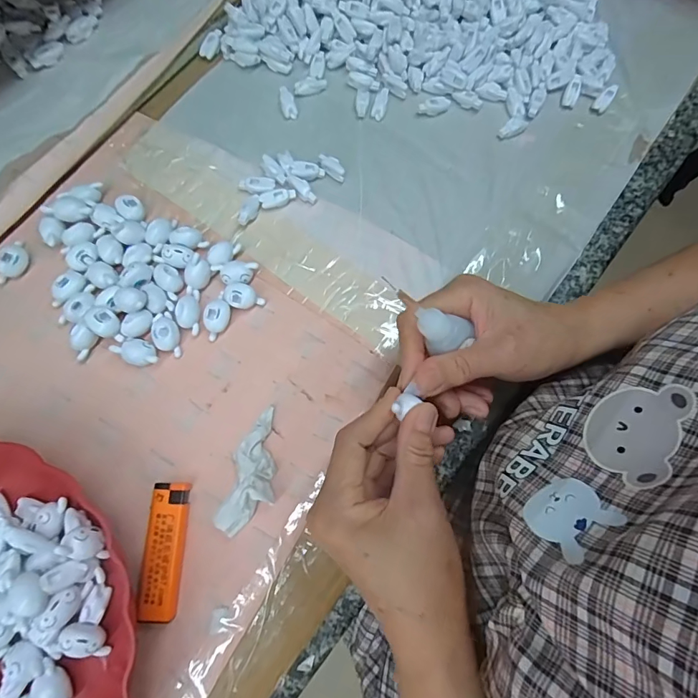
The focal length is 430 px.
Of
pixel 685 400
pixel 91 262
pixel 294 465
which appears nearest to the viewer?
pixel 685 400

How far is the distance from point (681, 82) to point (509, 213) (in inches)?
9.17

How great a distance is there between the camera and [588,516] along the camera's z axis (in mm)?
185

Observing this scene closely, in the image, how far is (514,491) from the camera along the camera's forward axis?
209mm

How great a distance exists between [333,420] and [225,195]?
205 millimetres

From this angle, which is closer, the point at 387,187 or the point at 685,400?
the point at 685,400

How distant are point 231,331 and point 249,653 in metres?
0.210

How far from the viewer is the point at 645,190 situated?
0.380 meters

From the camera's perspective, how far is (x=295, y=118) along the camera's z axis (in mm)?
378

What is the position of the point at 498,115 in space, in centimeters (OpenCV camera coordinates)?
(13.2, -20.6, 38.3)

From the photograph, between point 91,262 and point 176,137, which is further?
point 176,137

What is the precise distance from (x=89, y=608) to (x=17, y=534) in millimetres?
61

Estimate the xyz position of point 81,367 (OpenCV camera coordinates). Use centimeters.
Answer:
(-19.5, 1.3, 31.6)

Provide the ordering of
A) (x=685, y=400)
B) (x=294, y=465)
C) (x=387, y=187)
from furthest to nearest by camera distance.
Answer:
(x=387, y=187) → (x=294, y=465) → (x=685, y=400)

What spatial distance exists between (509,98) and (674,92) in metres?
0.162

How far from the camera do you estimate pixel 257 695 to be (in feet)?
0.865

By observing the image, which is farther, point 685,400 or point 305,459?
point 305,459

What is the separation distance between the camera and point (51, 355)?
31.9 cm

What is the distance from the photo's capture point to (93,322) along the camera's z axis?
299 mm

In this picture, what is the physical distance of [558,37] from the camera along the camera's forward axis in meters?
0.400

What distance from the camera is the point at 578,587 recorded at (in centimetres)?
16.2

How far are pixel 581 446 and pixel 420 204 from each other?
23.0 cm

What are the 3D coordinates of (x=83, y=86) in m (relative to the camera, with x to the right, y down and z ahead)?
(-0.222, -0.220, 0.363)
